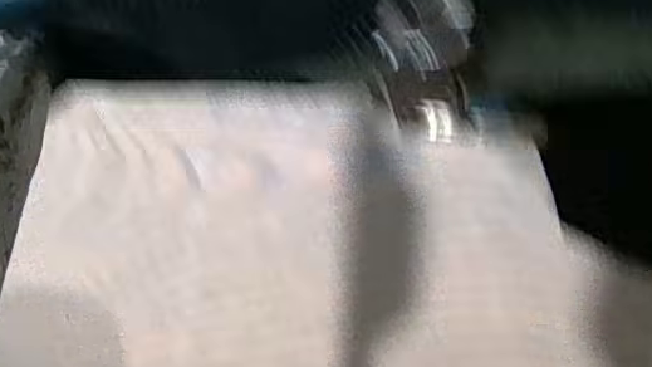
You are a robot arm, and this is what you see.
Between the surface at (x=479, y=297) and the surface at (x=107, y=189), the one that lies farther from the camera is the surface at (x=107, y=189).
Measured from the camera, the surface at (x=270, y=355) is 34.5 cm away.
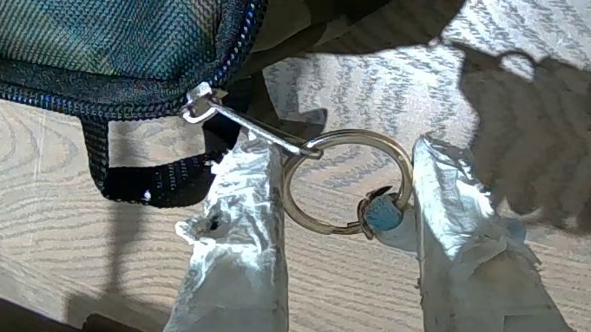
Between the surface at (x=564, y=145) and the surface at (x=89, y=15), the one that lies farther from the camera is the surface at (x=564, y=145).
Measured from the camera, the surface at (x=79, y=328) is 44.7 cm away.
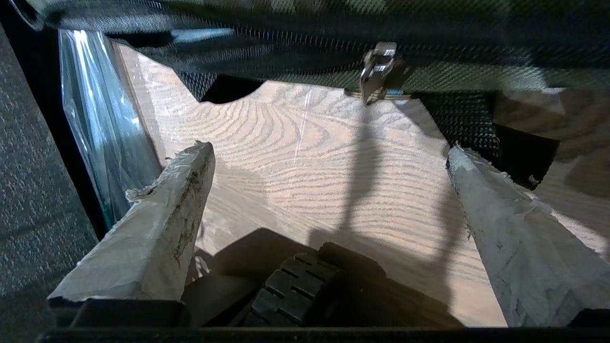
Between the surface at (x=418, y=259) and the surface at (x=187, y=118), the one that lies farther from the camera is the surface at (x=187, y=118).
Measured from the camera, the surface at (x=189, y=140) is 45.3 cm away.
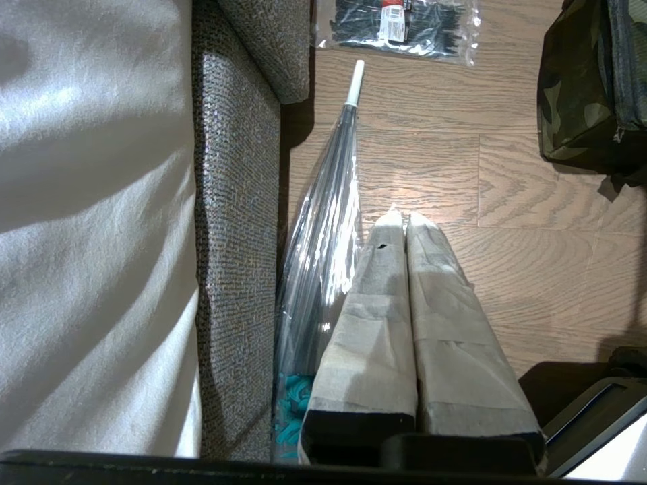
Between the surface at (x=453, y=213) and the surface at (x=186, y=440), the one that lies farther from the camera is the surface at (x=453, y=213).
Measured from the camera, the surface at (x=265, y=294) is 44.6 cm away.
